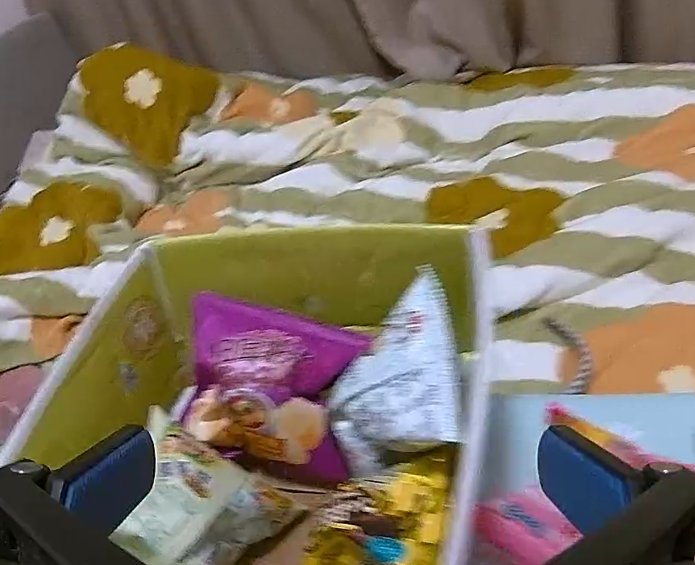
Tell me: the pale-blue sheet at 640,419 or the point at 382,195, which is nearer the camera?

pale-blue sheet at 640,419

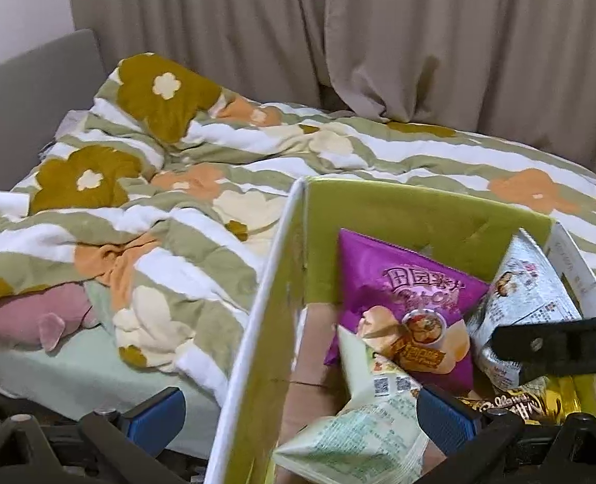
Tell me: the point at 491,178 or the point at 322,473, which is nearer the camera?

point at 322,473

